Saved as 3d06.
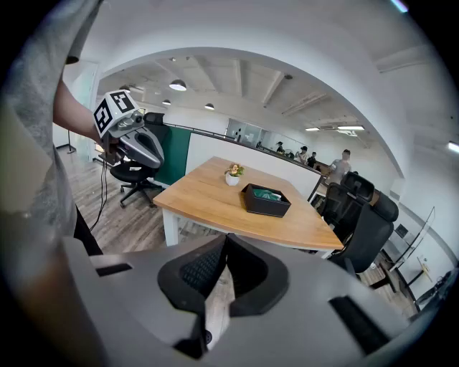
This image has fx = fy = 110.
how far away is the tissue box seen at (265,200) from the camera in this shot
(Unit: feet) Roughly 1.5 ft.
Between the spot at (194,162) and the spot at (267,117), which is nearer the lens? The spot at (194,162).
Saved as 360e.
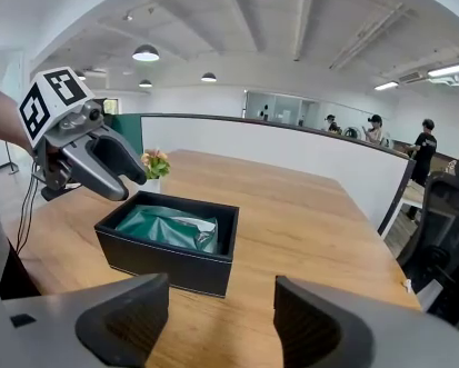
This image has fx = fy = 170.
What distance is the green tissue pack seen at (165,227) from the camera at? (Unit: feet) Roughly 0.8 ft.
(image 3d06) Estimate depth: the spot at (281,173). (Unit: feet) Roughly 4.3 ft.
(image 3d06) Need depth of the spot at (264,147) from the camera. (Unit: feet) Roughly 19.2 ft.
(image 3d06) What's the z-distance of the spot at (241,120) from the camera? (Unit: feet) Roughly 17.6 ft.
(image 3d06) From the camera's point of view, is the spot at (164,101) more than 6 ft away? Yes.
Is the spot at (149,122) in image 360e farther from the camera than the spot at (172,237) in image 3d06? Yes.
